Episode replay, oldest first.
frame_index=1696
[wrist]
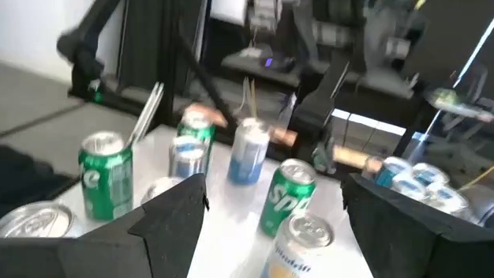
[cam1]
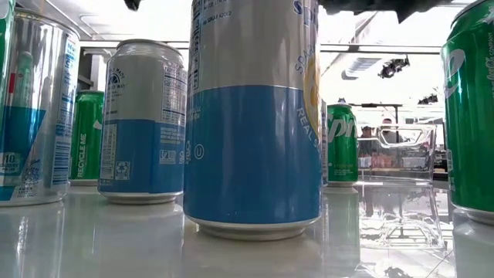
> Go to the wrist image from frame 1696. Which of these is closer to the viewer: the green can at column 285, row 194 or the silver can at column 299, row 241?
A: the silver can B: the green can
A
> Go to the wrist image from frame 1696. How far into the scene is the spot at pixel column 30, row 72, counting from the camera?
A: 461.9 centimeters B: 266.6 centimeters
B
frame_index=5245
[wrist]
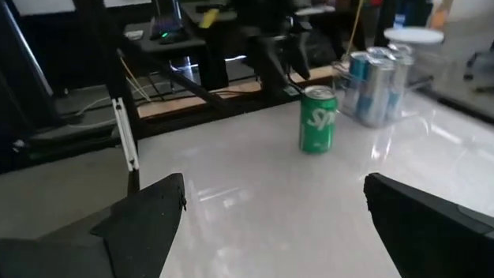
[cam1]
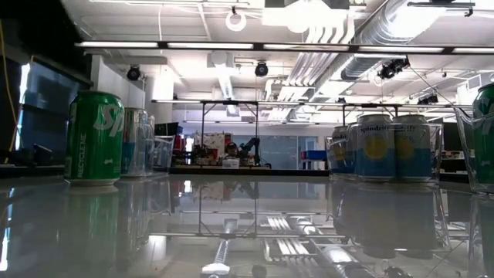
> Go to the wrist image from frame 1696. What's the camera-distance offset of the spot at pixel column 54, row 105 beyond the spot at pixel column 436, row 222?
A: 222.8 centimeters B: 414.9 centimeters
A
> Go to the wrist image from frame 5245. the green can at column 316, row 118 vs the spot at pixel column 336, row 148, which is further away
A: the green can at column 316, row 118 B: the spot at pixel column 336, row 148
B
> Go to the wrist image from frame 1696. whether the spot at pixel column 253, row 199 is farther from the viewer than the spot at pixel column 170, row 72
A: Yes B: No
B
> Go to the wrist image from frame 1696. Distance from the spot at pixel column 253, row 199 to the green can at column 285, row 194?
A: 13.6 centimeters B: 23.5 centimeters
A
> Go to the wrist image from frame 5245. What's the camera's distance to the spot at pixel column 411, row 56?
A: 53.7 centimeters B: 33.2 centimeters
A
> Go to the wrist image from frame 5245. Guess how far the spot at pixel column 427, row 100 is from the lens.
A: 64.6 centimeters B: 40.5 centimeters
A
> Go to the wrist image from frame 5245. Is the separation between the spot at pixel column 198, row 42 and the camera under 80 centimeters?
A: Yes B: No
B
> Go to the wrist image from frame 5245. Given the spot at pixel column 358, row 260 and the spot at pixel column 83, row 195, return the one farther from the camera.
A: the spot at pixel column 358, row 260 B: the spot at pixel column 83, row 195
B
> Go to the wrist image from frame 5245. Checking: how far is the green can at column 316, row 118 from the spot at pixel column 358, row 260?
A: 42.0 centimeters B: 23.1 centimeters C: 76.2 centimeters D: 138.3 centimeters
B
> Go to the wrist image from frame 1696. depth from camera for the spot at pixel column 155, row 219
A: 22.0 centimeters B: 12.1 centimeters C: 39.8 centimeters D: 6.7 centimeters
D
